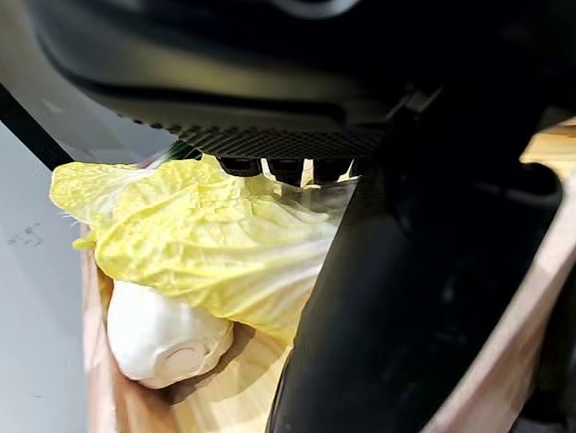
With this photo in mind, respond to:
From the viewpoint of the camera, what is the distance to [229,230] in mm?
147

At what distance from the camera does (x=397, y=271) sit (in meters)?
0.06

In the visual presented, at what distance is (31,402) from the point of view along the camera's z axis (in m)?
0.59

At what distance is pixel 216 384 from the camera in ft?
0.54

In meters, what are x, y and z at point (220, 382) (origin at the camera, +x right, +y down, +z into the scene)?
(-0.037, 0.092, 0.165)

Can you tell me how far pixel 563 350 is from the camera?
0.10 m

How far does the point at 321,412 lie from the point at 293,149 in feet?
0.23

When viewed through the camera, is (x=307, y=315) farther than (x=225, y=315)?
No

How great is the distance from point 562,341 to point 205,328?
15.1cm

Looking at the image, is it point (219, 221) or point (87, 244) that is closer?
point (219, 221)

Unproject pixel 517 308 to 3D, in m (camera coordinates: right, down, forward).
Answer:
(0.076, 0.030, 0.095)

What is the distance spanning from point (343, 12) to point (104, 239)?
6.41 inches

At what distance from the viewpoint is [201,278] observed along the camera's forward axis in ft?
0.46

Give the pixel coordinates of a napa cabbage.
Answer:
(218, 244)

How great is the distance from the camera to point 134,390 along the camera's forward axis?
0.15 meters

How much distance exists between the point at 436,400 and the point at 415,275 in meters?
0.03

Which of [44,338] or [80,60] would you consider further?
[44,338]

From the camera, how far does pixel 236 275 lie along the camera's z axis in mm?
140
